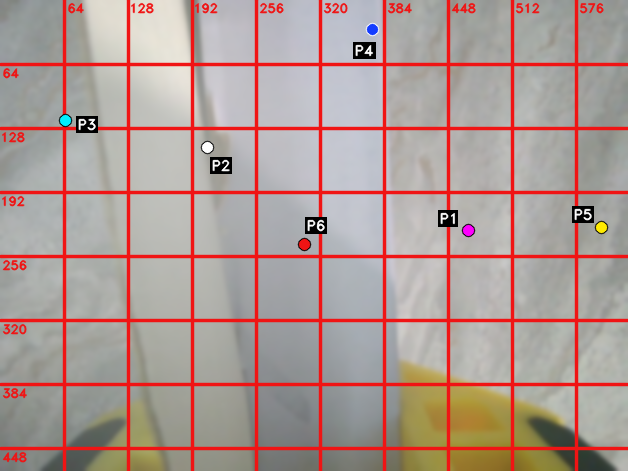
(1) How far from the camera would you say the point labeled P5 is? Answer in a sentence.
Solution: The camera is separated from the point labeled P5 by 19.4 centimeters.
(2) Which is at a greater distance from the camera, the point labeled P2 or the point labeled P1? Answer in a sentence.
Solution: Comparing the point labeled P1 and the point labeled P2, the more distant object is the point labeled P1.
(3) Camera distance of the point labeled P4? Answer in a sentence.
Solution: The camera is separated from the point labeled P4 by 6.2 centimeters.
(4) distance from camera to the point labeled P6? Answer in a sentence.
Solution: Looking through the camera, the point labeled P6 is about 6.2 centimeters away.
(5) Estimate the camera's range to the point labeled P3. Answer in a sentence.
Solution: The camera's distance to the point labeled P3 comes out to 19.1 centimeters.
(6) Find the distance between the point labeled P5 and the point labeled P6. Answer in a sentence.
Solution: The real-world distance between the point labeled P5 and the point labeled P6 is approximately 19.7 centimeters.
